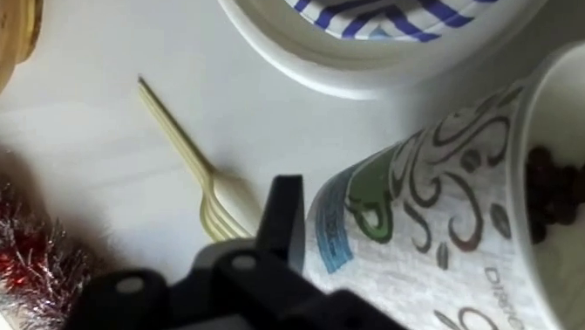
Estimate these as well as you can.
What's the z-distance of the surface at <130, 175> from the camera?
Answer: In camera coordinates, the surface at <130, 175> has a depth of 46.9cm.
How long would a straight line from the surface at <18, 101> to the surface at <130, 175> be?
Answer: The segment joining the surface at <18, 101> and the surface at <130, 175> has a length of 20.2cm.
I'm trying to figure out if the surface at <184, 19> or the surface at <549, 253> is closer to the camera. Which?
Answer: For the surface at <184, 19> versus the surface at <549, 253>, closer to the camera is the surface at <549, 253>.
i need the depth for the surface at <218, 104>
Answer: The distance from the camera to the surface at <218, 104> comes out to 36.3cm.
